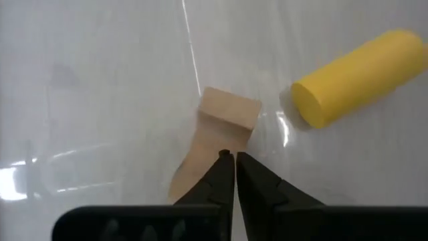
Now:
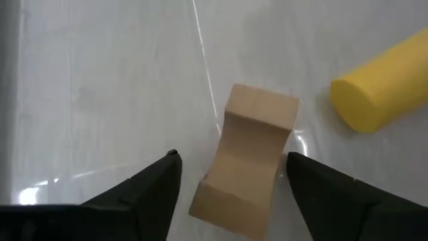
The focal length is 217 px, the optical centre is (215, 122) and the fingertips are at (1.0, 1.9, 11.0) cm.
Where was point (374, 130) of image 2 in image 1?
[322, 125]
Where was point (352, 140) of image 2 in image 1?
[309, 131]
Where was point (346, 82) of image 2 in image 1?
[301, 85]
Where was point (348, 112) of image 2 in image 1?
[304, 109]
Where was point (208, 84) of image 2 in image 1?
[194, 69]
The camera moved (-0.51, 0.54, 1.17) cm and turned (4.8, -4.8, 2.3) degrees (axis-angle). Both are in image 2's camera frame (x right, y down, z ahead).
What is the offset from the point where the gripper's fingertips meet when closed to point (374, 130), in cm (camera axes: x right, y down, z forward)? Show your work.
In image 1: (322, 125)
Lens distortion: small
Without the rotation = (322, 125) rotated by (-4.8, 4.8, -2.3) degrees = (347, 139)
Parallax in x = 347 − 374 = -27 px
Pixels from centre = 347 − 215 = 132 px
Depth = (focal length × move right − pixels from centre × move ahead) / parallax = (217 × (-0.51) − 132 × 1.17) / (-27) = (-110.67 − 154.44) / (-27) = -265.11 / (-27) = 9.8 cm
Right of the camera = (x − centre x) × depth / focal length = (374 − 215) × 9.8 / 217 = 7.2 cm
Down from the camera = (y − centre y) × depth / focal length = (130 − 122) × 9.8 / 217 = 0.4 cm
From the fingertips = (right, down, depth) − fingertips = (7.2, 0.4, 9.8) − (1.0, 1.9, 11.0) = (6.2, -1.5, -1.2) cm
If I closed now, would that point be between the fingertips? no
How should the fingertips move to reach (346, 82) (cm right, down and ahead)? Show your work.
In image 1: (301, 85)
Lens distortion: small
Without the rotation = (301, 85) rotated by (-4.8, 4.8, -2.3) degrees = (320, 99)
Parallax in x = 320 − 346 = -26 px
Pixels from centre = 320 − 215 = 105 px
Depth = (focal length × move right − pixels from centre × move ahead) / parallax = (217 × (-0.51) − 105 × 1.17) / (-26) = (-110.67 − 122.85) / (-26) = -233.52 / (-26) = 9.0 cm
Right of the camera = (x − centre x) × depth / focal length = (346 − 215) × 9.0 / 217 = 5.4 cm
Down from the camera = (y − centre y) × depth / focal length = (82 − 122) × 9.0 / 217 = -1.7 cm
From the fingertips = (right, down, depth) − fingertips = (5.4, -1.7, 9.0) − (1.0, 1.9, 11.0) = (4.4, -3.6, -2.0) cm
If I closed now, would that point be between the fingertips? no
